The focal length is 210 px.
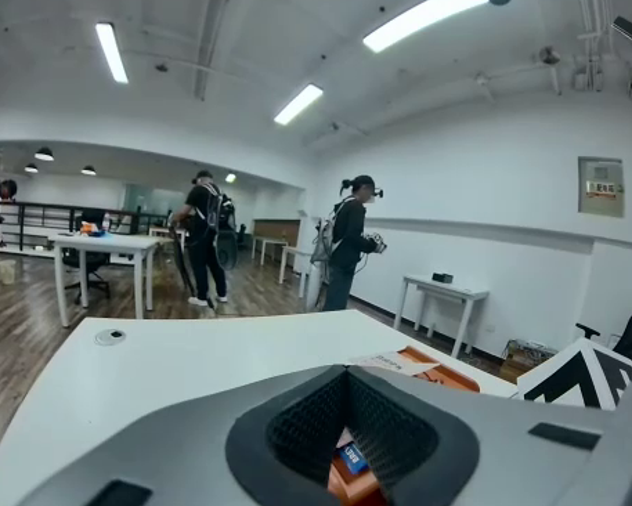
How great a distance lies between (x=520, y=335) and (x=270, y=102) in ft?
16.023

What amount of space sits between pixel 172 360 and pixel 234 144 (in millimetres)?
4306

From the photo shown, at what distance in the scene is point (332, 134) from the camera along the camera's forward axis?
3721 millimetres

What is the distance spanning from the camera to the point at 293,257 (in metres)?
5.080

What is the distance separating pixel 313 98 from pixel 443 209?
2.113m

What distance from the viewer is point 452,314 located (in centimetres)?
206.4

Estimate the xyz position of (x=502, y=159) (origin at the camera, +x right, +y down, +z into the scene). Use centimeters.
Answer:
(193.3, -103.2, 161.3)

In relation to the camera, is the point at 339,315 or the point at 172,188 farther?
the point at 172,188

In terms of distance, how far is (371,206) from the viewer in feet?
10.515

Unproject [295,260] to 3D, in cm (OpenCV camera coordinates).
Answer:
(-49.3, 17.8, 496.8)

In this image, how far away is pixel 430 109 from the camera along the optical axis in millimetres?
2317

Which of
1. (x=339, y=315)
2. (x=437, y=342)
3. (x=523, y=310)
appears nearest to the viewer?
(x=339, y=315)

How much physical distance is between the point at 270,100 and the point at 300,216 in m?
2.496

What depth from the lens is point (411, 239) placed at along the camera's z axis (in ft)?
8.639

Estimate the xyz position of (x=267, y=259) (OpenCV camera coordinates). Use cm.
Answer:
(-140.5, 17.5, 606.0)

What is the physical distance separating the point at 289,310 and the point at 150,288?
1600mm

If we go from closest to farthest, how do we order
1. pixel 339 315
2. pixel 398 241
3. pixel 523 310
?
pixel 339 315 < pixel 523 310 < pixel 398 241

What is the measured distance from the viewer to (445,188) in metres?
2.188

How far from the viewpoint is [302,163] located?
4.427 metres

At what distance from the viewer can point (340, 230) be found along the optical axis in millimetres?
1572

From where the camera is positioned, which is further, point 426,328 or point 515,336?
point 426,328

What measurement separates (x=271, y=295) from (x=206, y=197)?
164.1 cm

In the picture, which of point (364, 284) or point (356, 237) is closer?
point (356, 237)
